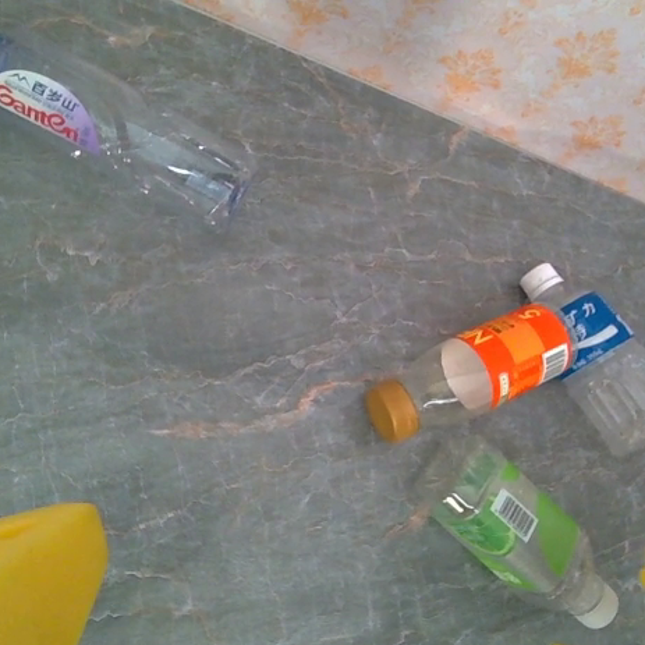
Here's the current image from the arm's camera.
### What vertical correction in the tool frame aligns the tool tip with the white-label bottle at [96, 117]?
That's 4 cm up, gripper frame.

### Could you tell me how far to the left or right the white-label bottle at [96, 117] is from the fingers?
16 cm to the left, approximately.

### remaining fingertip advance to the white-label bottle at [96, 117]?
Close to 26 cm.

